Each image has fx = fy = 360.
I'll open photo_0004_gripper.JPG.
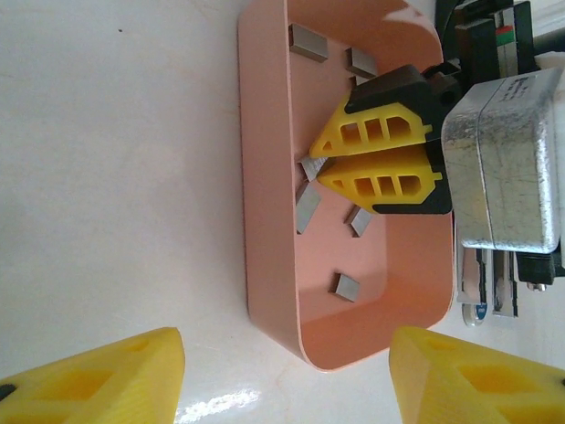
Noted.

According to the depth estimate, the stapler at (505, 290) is 317 mm from the camera.
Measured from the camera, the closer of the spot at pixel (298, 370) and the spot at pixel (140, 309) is the spot at pixel (140, 309).
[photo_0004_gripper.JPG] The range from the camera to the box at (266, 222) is 153 mm.
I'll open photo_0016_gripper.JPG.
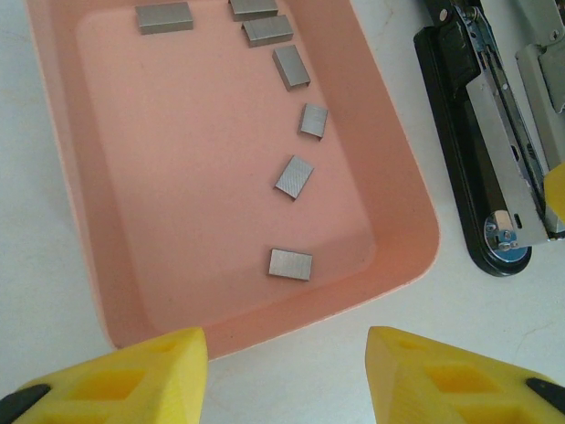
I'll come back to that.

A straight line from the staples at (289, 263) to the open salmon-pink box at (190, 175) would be 63 mm long.
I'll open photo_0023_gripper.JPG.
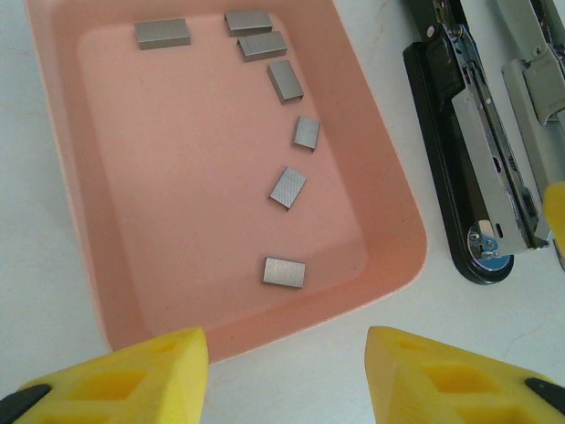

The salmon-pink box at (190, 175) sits 179 mm from the camera.
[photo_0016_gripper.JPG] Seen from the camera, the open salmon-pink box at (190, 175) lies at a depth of 172 mm.
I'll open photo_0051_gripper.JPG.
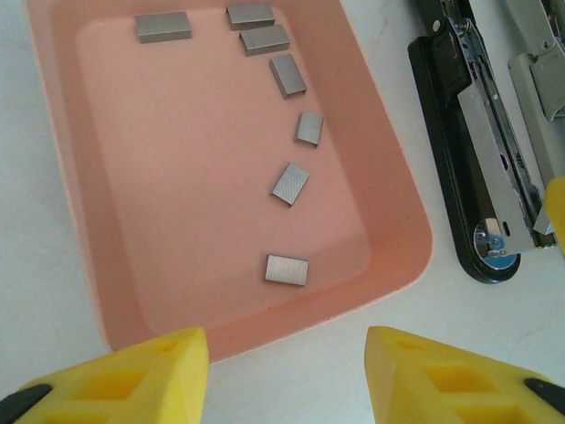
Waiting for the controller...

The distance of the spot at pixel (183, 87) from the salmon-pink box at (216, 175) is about 51 mm.
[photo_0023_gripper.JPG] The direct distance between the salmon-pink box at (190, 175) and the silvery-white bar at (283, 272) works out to 66 mm.
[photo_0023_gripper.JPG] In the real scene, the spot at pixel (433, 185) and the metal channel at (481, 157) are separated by 29 mm, point to point.
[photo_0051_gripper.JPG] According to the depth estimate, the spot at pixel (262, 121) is 190 mm from the camera.
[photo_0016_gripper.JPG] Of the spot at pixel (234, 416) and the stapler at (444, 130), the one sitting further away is the stapler at (444, 130).
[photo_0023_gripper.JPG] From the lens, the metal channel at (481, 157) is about 194 mm away.
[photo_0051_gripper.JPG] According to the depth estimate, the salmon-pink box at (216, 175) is 178 mm from the camera.
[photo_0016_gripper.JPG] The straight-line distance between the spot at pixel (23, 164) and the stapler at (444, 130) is 216 mm.
